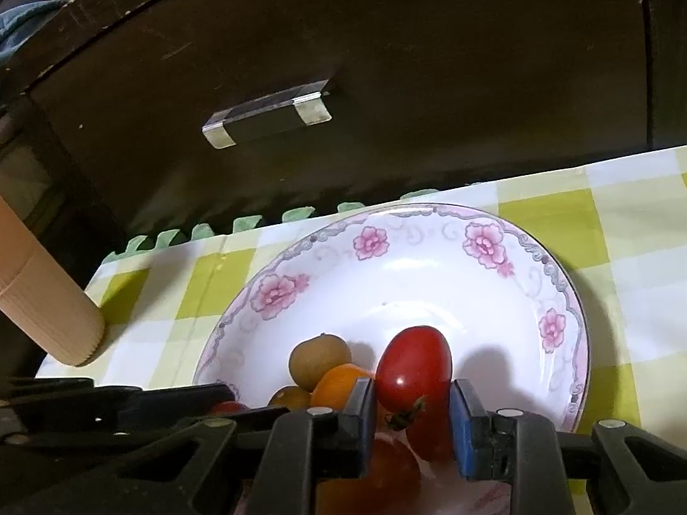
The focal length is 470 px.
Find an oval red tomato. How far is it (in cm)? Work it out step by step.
Position in the image: (415, 365)
Edge pixels: (376, 373), (451, 364)
Apparent size = √((451 - 376)² + (373 - 364)²) = 76 px
Physical size ≈ 2.4 cm
Distance from the camera = focal length × physical size / apparent size = 470 × 2.4 / 76 = 14.8 cm
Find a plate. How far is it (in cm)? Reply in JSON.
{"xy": [461, 271], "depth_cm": 23.5}
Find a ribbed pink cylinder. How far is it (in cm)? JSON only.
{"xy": [5, 277], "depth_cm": 23.0}
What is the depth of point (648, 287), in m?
0.206
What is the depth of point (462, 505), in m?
0.159
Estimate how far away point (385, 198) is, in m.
0.319
